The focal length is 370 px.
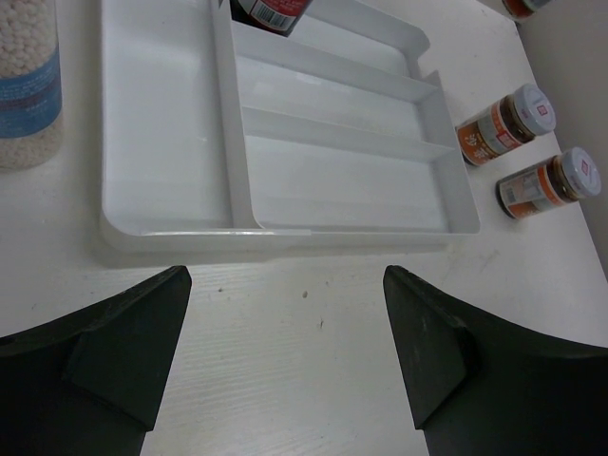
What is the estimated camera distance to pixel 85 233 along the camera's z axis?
0.23m

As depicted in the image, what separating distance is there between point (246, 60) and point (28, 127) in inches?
7.92

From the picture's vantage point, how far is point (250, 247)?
278 mm

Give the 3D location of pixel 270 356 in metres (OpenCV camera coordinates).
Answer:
(-0.020, 0.090, 0.271)

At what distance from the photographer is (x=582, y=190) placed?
0.42 metres

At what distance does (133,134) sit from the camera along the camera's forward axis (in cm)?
26.7

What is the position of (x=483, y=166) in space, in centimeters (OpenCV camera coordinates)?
(25.1, -9.0, 49.6)

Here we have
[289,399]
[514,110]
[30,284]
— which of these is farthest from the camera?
[514,110]

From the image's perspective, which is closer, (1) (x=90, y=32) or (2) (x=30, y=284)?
(2) (x=30, y=284)

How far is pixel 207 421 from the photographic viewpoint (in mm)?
237

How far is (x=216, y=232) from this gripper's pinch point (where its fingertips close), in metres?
0.10

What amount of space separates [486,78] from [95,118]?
0.57 m

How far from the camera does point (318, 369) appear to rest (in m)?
0.29

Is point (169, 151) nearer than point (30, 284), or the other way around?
point (30, 284)

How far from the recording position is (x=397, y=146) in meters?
0.39

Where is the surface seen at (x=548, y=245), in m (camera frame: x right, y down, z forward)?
(0.360, 0.017, 0.524)

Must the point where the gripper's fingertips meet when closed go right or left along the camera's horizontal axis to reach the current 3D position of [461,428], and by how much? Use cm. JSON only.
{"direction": "right", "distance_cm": 4.1}

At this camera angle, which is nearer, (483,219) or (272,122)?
(272,122)

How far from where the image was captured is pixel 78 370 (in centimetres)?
7.7

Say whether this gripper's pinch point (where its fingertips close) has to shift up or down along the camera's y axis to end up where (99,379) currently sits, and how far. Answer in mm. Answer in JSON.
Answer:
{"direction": "down", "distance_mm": 17}

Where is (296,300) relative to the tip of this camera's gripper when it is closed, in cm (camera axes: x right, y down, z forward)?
(0.5, 3.7, 14.6)

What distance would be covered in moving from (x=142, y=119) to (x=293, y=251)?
0.502 feet

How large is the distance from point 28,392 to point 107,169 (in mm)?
217

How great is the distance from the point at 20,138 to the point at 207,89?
0.494 ft

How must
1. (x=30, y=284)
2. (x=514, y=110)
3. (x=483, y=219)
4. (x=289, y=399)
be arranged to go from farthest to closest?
(x=483, y=219)
(x=514, y=110)
(x=289, y=399)
(x=30, y=284)

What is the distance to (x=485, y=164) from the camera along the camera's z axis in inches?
19.69

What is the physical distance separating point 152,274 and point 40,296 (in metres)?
0.06
